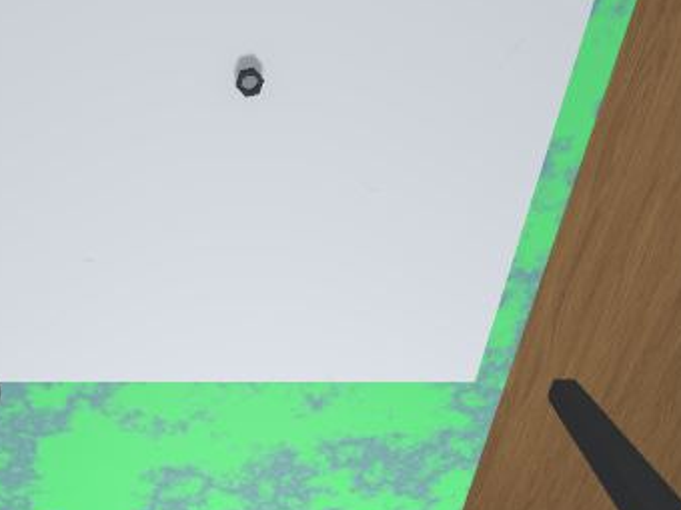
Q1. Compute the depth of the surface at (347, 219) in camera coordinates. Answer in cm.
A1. 37.5

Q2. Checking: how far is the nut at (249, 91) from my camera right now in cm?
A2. 31.9

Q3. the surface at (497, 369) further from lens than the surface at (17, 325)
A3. yes

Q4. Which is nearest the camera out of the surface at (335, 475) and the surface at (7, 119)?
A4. surface at (7, 119)

